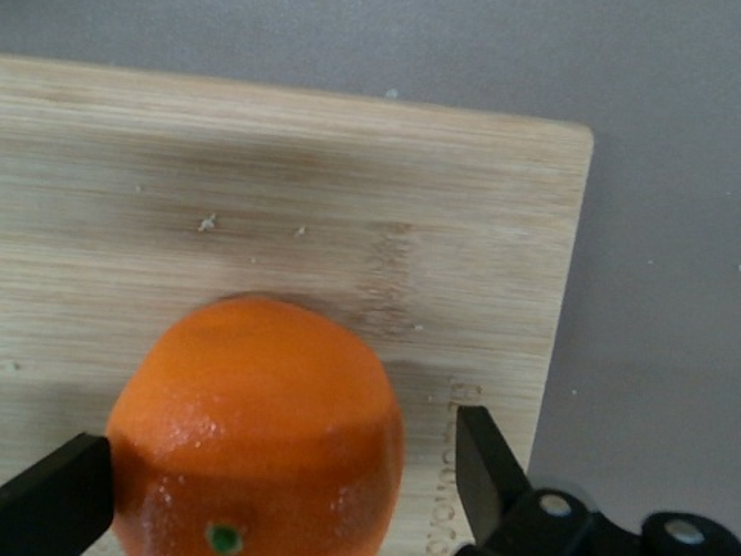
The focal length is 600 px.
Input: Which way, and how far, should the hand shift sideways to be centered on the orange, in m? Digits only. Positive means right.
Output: -0.004
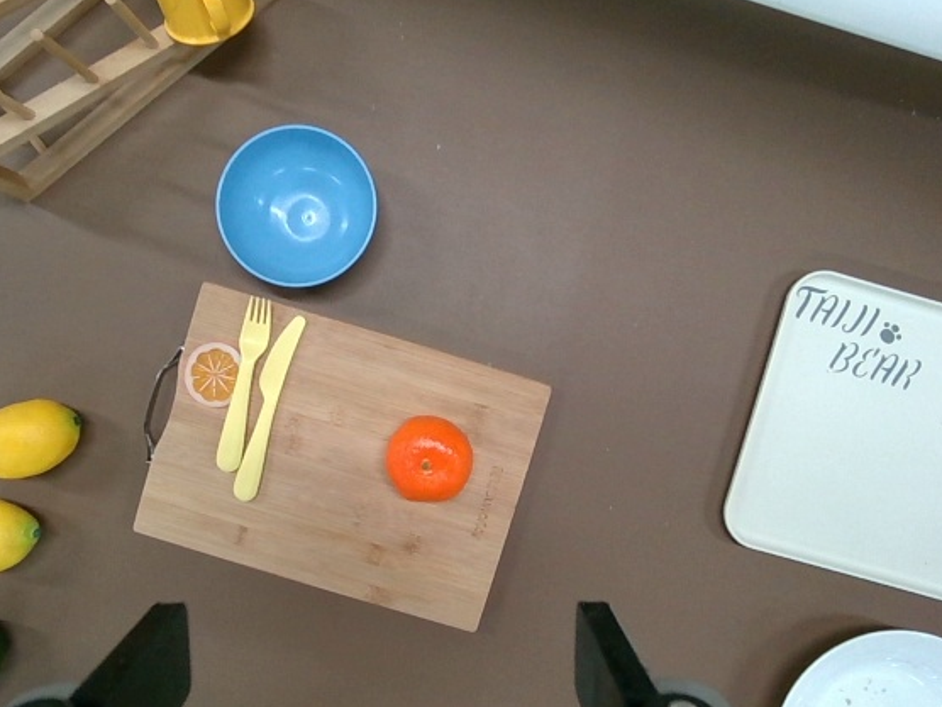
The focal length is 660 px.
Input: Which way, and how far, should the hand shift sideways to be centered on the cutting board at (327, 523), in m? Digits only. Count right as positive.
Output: -0.079
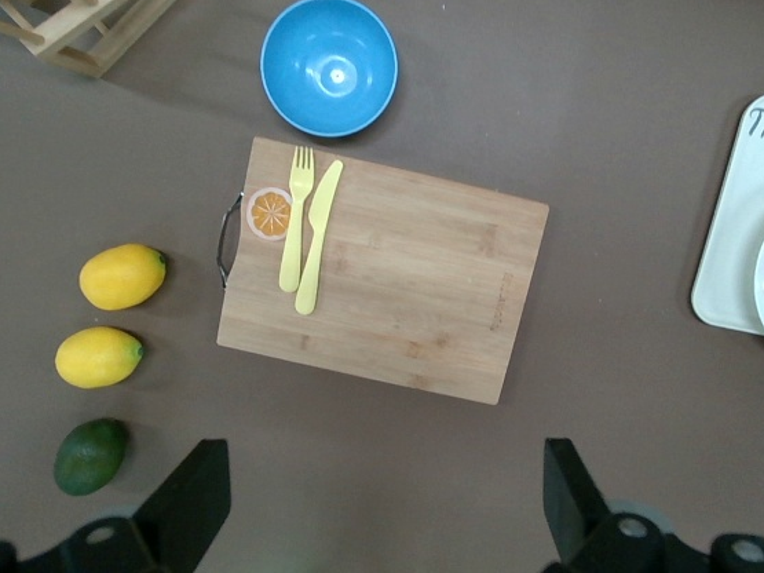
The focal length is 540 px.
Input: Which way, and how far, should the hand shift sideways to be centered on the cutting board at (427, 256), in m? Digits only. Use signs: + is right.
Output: 0.016
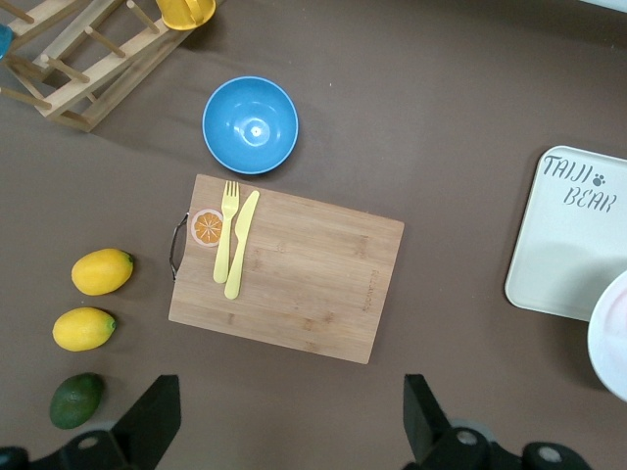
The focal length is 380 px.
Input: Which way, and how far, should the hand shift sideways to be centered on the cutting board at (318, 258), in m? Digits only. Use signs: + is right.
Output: 0.013
